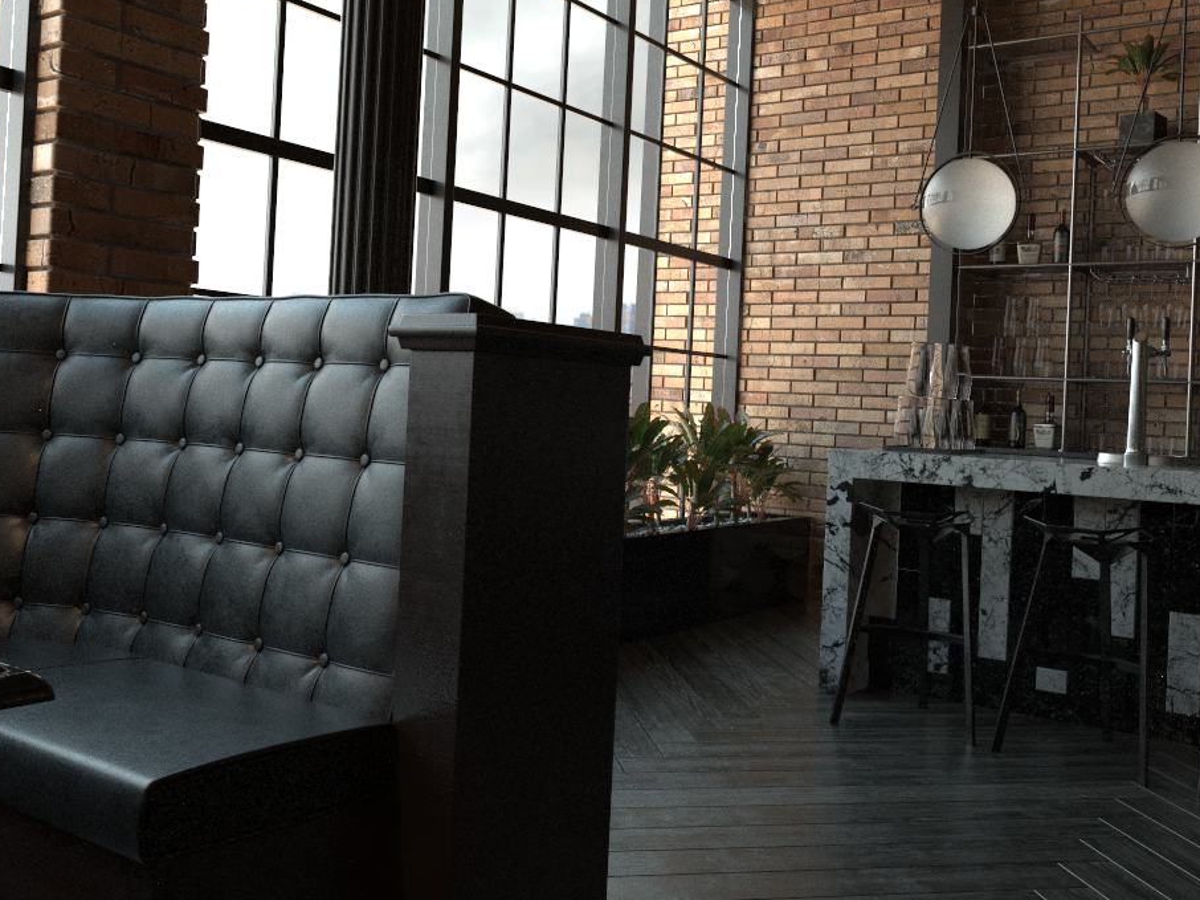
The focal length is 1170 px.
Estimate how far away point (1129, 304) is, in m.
5.678
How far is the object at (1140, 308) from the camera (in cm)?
586.1
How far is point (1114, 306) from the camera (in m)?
5.876
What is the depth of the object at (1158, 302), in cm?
580.6
